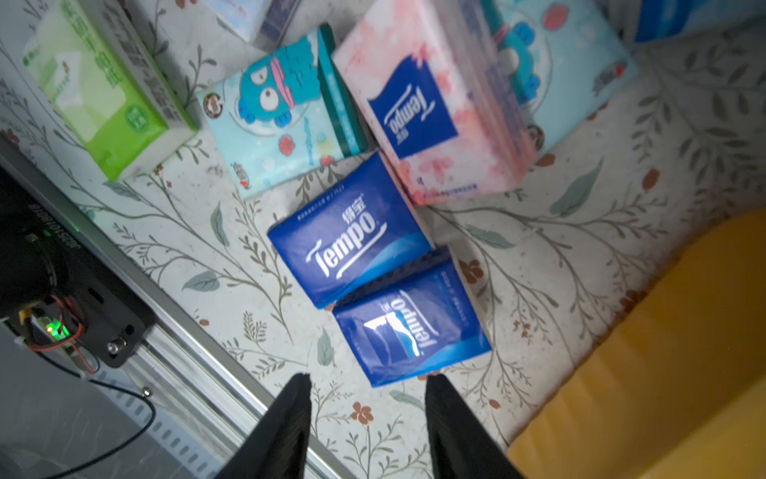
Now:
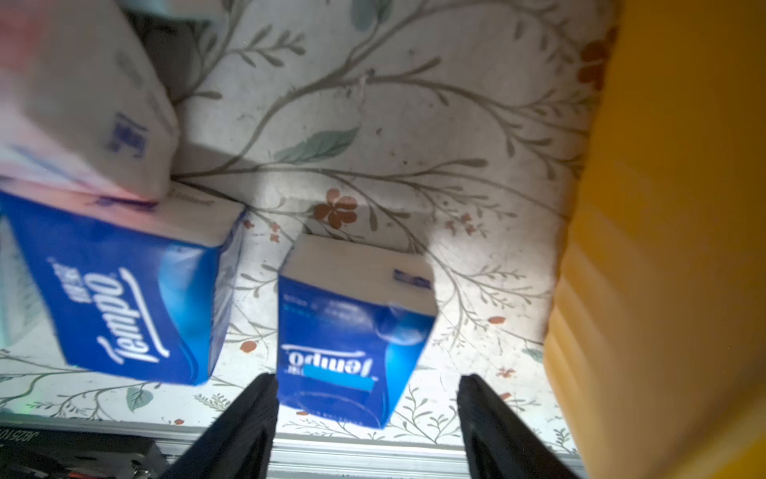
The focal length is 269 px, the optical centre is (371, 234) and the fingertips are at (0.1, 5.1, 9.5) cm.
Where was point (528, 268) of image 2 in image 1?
[536, 381]
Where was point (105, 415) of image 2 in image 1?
[158, 275]
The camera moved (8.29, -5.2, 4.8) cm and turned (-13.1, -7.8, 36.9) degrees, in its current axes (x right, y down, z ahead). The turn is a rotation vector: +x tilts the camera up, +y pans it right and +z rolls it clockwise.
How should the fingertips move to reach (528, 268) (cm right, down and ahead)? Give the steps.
In image 1: (536, 381)
Lens distortion: small
Without the rotation = (536, 381) rotated by (13.1, 7.8, -36.9) degrees = (621, 181)
Shift in x = 621 - 528 = 93 px
Pixels from centre = 621 - 371 = 250 px
Depth = (focal length × move right - pixels from centre × move ahead) / shift = (269 × 8.29 - 250 × 4.8) / 93 = (2230.01 - 1200) / 93 = 1030.01 / 93 = 11.1 cm
Right of the camera = (x - centre x) × depth / focal length = (528 - 371) × 11.1 / 269 = 6.5 cm
Down from the camera = (y - centre y) × depth / focal length = (268 - 234) × 11.1 / 269 = 1.4 cm
From the fingertips = (right, down, depth) - fingertips = (6.5, 1.4, 11.1) - (0.1, 5.1, 9.5) = (6.4, -3.7, 1.6) cm
Between the fingers? no
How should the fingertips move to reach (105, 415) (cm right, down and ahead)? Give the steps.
In image 1: (158, 275)
Lens distortion: small
Without the rotation = (158, 275) rotated by (13.1, 7.8, -36.9) degrees = (258, 310)
Shift in x = 258 - 105 = 153 px
Pixels from centre = 258 - 371 = -113 px
Depth = (focal length × move right - pixels from centre × move ahead) / shift = (269 × 8.29 - (-113) × 4.8) / 153 = (2230.01 - (-542.4)) / 153 = 2772.41 / 153 = 18.1 cm
Right of the camera ≈ -17.9 cm
Down from the camera ≈ 11.4 cm
From the fingertips = (right, down, depth) - fingertips = (-17.9, 11.4, 18.1) - (0.1, 5.1, 9.5) = (-18.0, 6.3, 8.6) cm
Between the fingers? no
